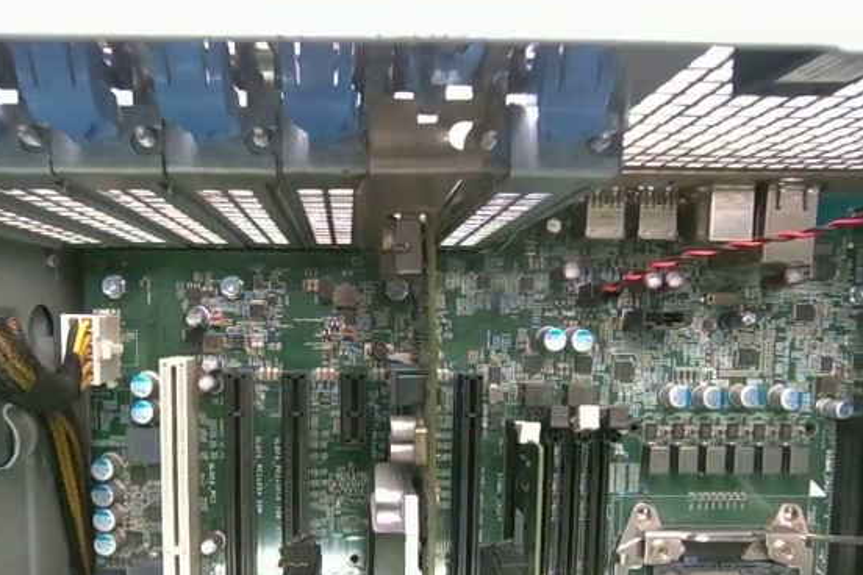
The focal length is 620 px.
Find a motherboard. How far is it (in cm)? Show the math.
Location: (635, 428)
Edges: (93, 498), (832, 454)
Size in pixels = sqrt((832 - 93)^2 + (498 - 454)^2) = 740 px
True size ≈ 27.1 cm
Depth = focal length * true size / size in pixels = 620 * 27.1 / 740 = 22.7 cm
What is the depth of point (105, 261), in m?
0.216
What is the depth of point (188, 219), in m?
0.159
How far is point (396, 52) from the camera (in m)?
0.103
